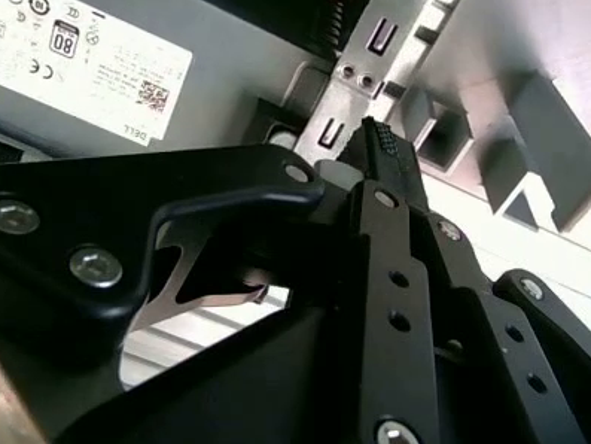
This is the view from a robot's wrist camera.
- Which has the larger distance to the camera, pixel (508, 397) or pixel (442, 30)?
- Pixel (442, 30)
- Which has the larger distance to the camera, pixel (411, 406) or pixel (350, 72)?
- Pixel (350, 72)
- Which has the larger distance to the camera, pixel (106, 371) or pixel (258, 12)?
- Pixel (258, 12)
